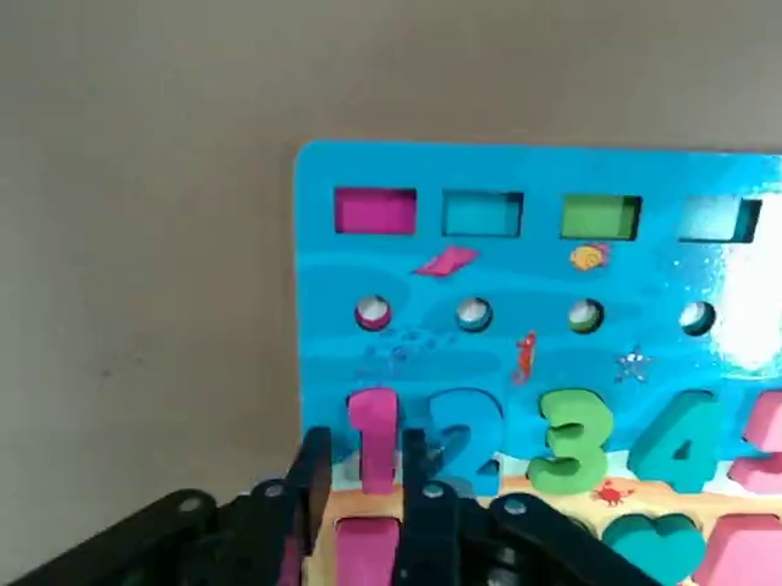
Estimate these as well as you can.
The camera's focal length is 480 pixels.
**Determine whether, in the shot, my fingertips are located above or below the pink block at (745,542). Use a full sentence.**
In the shot, the fingertips are above the pink block at (745,542).

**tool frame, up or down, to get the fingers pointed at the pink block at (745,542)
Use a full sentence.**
In the tool frame, pointing straight at the pink block at (745,542) requires the gripper to move down.

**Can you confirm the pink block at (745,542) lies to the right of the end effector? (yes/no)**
Yes

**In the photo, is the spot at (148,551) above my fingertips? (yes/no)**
No.

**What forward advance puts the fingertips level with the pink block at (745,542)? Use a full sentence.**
Moving straight along its axis, the tool tip reaches the level of the pink block at (745,542) after 23 mm.

